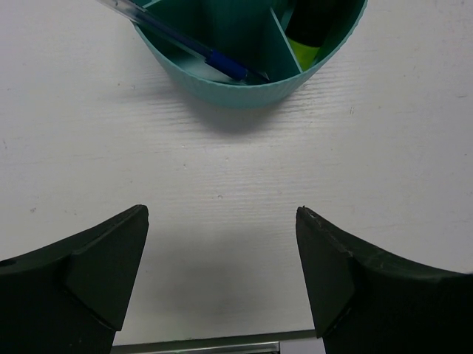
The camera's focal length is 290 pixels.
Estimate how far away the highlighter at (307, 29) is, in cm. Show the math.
Actual span ≈ 2.6 cm
Edge pixels: (289, 23), (325, 36)
Span in pixels = √((325 - 289)² + (36 - 23)²) = 38 px
Depth = focal length · actual span / span in pixels = 290 · 2.6 / 38 = 19.8 cm
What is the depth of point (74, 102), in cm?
26.0
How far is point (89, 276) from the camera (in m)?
0.091
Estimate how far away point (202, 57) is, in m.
0.188
